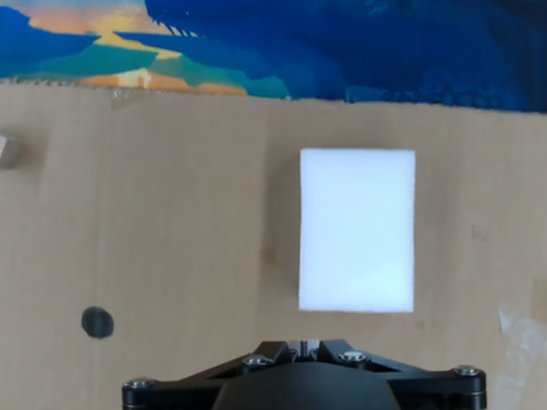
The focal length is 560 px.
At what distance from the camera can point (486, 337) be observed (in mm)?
367

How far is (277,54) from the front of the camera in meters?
0.371

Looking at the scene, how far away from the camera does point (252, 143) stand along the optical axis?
0.372 meters

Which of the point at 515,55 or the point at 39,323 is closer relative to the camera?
the point at 515,55

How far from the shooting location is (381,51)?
0.365 m

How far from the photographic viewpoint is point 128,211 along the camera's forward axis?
1.246 ft

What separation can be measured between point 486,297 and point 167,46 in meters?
0.269

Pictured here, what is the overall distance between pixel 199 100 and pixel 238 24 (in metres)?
0.056

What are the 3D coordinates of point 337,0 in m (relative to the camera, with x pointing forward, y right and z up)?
(0.366, 0.042, 0.133)

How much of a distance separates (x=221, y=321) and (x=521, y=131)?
0.768ft

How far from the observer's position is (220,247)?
0.377 m

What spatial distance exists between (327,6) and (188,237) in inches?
6.99

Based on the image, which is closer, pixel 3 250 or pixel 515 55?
pixel 515 55

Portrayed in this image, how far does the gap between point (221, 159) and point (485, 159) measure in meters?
0.173

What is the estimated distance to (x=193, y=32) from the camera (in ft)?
1.229

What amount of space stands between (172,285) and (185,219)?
45mm

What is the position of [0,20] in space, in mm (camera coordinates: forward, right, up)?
(384, -179, 122)

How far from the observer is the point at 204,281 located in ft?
1.242

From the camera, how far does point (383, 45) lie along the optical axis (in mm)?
365

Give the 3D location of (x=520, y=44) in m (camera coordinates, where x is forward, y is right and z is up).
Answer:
(0.358, 0.160, 0.105)
